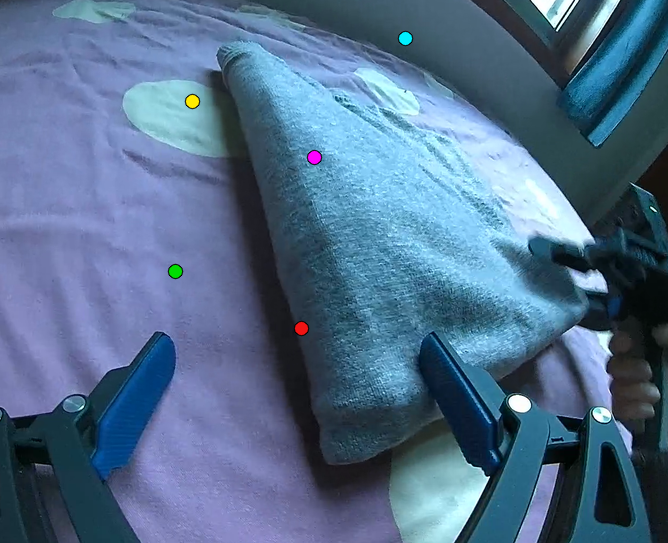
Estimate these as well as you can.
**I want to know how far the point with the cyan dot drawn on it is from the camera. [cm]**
56.8 centimetres

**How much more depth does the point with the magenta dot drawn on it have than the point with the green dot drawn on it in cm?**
2.4 centimetres

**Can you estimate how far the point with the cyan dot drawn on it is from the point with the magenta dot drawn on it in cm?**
63.8 centimetres

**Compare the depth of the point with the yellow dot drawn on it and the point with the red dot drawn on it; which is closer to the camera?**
the point with the red dot drawn on it

